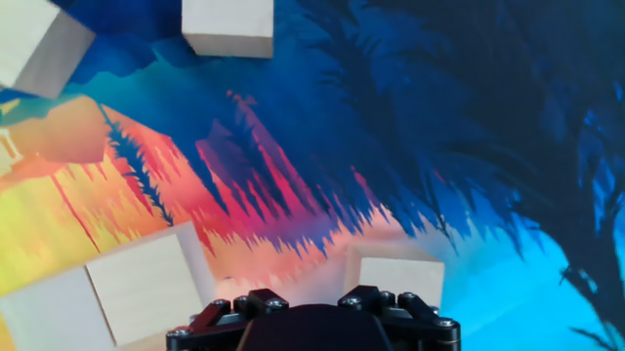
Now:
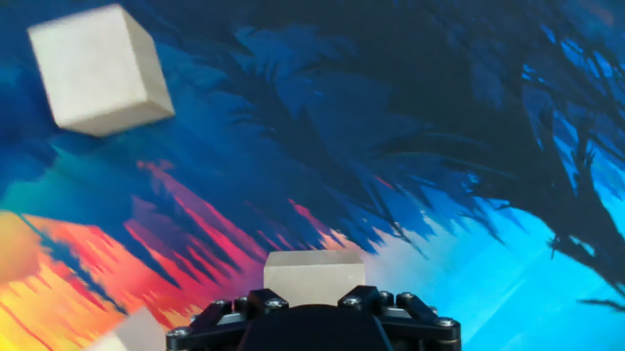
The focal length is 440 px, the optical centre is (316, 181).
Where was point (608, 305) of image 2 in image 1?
[594, 338]
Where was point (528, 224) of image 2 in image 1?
[549, 249]
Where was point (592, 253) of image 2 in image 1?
[594, 290]
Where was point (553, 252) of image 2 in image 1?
[562, 279]
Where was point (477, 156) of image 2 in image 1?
[525, 177]
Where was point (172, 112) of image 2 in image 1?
[271, 54]
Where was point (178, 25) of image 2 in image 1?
out of view
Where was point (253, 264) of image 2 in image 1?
[303, 211]
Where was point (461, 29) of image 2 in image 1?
[546, 62]
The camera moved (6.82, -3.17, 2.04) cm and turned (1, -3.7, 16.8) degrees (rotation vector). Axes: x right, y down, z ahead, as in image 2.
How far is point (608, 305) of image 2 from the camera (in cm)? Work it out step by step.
In image 1: (594, 338)
Lens distortion: small
Without the rotation = (594, 338) rotated by (-1, 3.7, -16.8) degrees = (674, 258)
Shift in x = 674 - 608 = 66 px
Pixels from centre = 674 - 316 = 358 px
Depth = (focal length * move right - pixels from centre * move ahead) / shift = (440 * 6.82 - 358 * 2.04) / 66 = (3000.8 - 730.32) / 66 = 2270.48 / 66 = 34.4 cm
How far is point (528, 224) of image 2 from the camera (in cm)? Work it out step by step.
In image 1: (549, 249)
Lens distortion: small
Without the rotation = (549, 249) rotated by (-1, 3.7, -16.8) degrees = (598, 182)
Shift in x = 598 - 528 = 70 px
Pixels from centre = 598 - 316 = 282 px
Depth = (focal length * move right - pixels from centre * move ahead) / shift = (440 * 6.82 - 282 * 2.04) / 70 = (3000.8 - 575.28) / 70 = 2425.52 / 70 = 34.7 cm
